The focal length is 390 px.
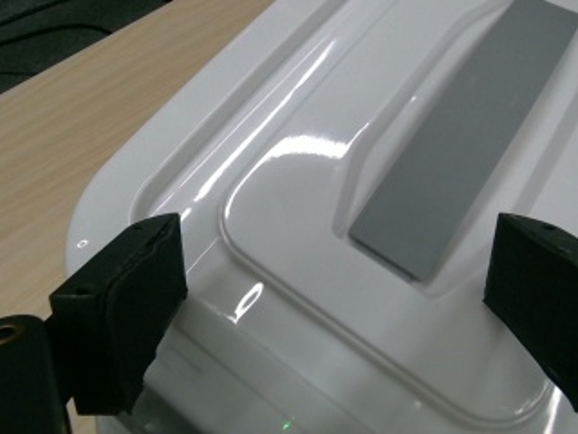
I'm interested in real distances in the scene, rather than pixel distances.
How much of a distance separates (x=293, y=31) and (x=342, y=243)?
0.286 ft

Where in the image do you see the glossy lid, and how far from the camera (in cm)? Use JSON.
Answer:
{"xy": [298, 299], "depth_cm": 10.2}

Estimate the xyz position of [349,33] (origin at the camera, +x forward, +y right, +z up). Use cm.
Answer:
(16.0, 2.5, 7.6)

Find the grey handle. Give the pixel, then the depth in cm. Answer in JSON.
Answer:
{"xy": [461, 154], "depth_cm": 13.0}

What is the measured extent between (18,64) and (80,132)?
3.880ft

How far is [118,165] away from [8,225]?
19.9 cm

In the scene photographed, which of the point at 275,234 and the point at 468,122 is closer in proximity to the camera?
the point at 275,234

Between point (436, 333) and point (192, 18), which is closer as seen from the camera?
point (436, 333)

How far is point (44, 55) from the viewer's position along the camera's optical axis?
3.952 ft

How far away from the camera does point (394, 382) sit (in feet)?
0.306

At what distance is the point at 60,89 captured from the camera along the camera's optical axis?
31.2cm

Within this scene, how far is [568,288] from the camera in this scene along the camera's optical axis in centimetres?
7.2

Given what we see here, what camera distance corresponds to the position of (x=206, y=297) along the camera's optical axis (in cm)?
10.3

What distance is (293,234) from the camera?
0.375 ft

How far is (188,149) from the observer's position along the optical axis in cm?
12.4

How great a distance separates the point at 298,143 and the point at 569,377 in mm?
96

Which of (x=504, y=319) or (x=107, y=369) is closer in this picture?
(x=107, y=369)

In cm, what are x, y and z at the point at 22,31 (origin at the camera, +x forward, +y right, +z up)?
(125.0, -83.6, 58.2)

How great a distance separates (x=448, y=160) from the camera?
128 millimetres
